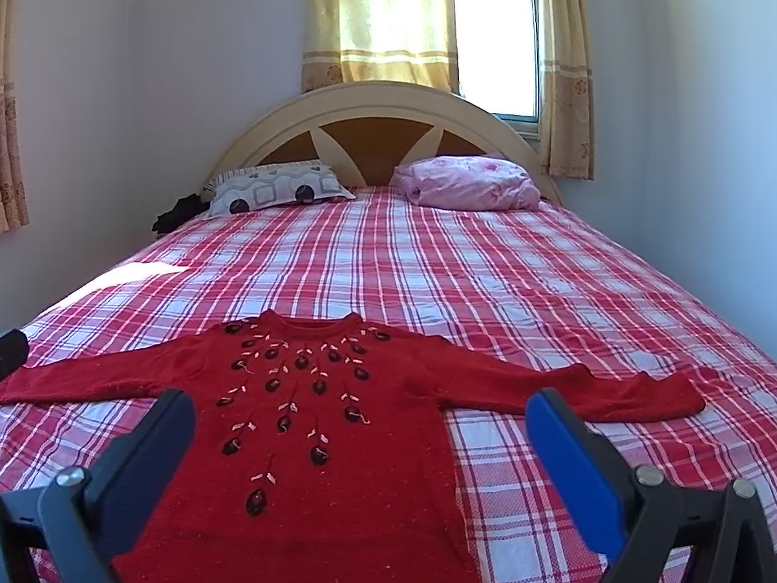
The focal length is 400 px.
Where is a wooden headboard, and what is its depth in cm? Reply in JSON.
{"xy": [364, 128], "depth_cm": 186.5}
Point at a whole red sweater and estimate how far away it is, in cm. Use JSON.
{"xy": [306, 521], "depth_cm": 30.4}
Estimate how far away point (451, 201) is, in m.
1.47
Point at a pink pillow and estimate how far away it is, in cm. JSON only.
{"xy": [461, 183], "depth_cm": 148.8}
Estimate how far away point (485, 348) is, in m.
0.58
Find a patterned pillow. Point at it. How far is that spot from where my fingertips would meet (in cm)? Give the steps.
Where the fingertips would meet: pixel (361, 387), depth ~ 12.9 cm
Patterned pillow: pixel (264, 186), depth ~ 153.9 cm
Ahead = object depth - fingertip depth = 153.9 - 12.9 = 141.0 cm
Right of the fingertips ~ -38.2 cm
Down from the fingertips ~ -40.9 cm
Straight-line distance = sqrt(ahead**2 + right**2 + down**2) = sqrt(141.0**2 + (-38.2)**2 + (-40.9)**2) = 151.7 cm
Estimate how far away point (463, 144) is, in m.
1.84
